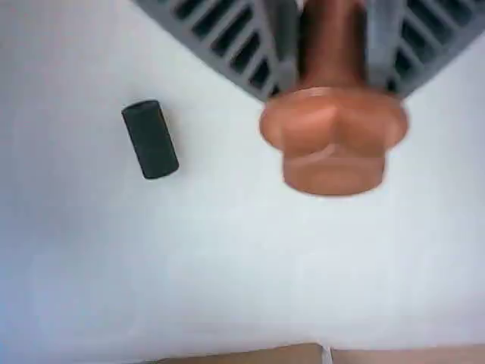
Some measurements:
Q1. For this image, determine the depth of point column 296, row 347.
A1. Roughly 31.0 cm.

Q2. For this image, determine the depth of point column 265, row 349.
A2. Roughly 31.5 cm.

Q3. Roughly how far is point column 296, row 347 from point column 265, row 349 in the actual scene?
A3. Roughly 2.8 cm.

